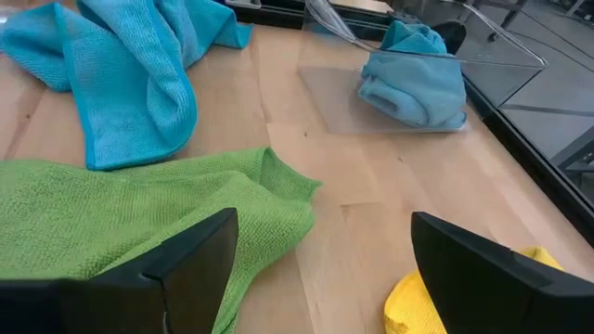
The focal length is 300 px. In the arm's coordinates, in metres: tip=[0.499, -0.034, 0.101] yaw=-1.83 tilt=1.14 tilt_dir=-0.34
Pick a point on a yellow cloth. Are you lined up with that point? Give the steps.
Yellow cloth: at (411, 316)
Where the gripper would land, going straight down: (283, 315)
Error right in the picture ≈ 0.085 m
Error up in the picture ≈ 0.005 m
Picture right, in the arm's axes = (cos(yaw), sin(yaw)) = (cos(-1.83), sin(-1.83)) = (-0.256, -0.967)
Picture up, in the arm's axes = (-sin(yaw), cos(yaw)) = (0.967, -0.256)
Move = error right × picture right + error up × picture up = 0.085 × (-0.256, -0.967) + 0.005 × (0.967, -0.256) = (-0.017, -0.083) m
Target = tip + move = (0.499, -0.034) + (-0.017, -0.083) = (0.482, -0.117) m
Distance to move = √((-0.017)² + (-0.083)²) = 0.085 m
Lined up (within 0.02 m)? 0.085 ≥ 0.02, so no
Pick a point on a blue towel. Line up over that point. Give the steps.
Blue towel: at (112, 54)
Where the gripper would land, going straight down: (283, 315)
Error right in the picture ≈ -0.156 m
Error up in the picture ≈ 0.170 m
Picture right, in the arm's axes = (cos(yaw), sin(yaw)) = (cos(-1.83), sin(-1.83)) = (-0.256, -0.967)
Picture up, in the arm's axes = (-sin(yaw), cos(yaw)) = (0.967, -0.256)
Move = error right × picture right + error up × picture up = -0.156 × (-0.256, -0.967) + 0.170 × (0.967, -0.256) = (0.204, 0.107) m
Target = tip + move = (0.499, -0.034) + (0.204, 0.107) = (0.703, 0.073) m
Distance to move = √(0.204² + 0.107²) = 0.230 m
Lined up before the move (within 0.02 m)? 0.230 ≥ 0.02, so no
